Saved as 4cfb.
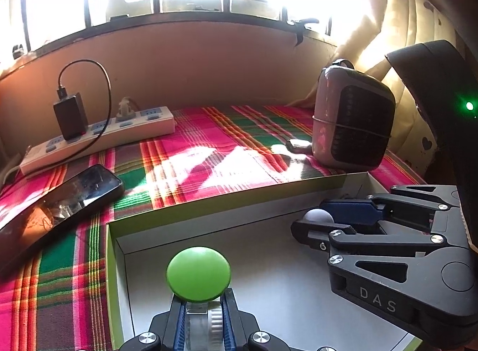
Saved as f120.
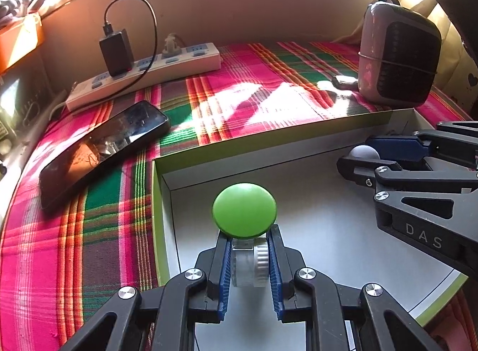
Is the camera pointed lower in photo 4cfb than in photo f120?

no

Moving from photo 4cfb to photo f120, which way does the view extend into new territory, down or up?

down

